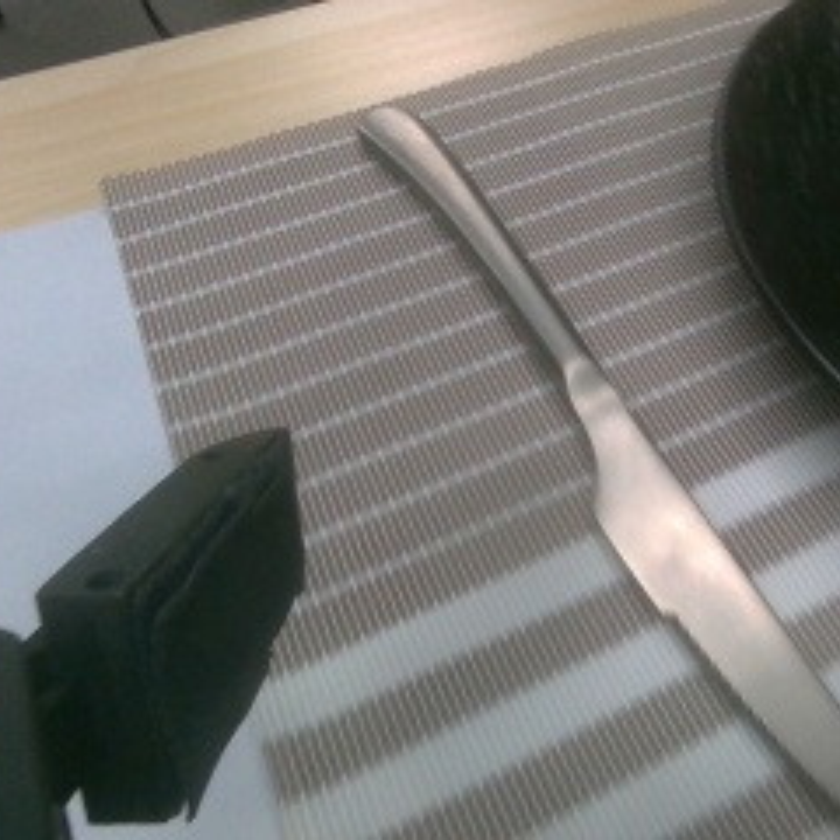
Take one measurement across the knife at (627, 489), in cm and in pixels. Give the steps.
Real size ≈ 1.9 cm
Opposite edges: (596, 511), (662, 465)
Size in the image = sqrt((662 - 596)^2 + (511 - 465)^2) = 80 px
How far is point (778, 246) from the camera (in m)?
0.18
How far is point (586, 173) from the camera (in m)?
0.22
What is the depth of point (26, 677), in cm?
5.9
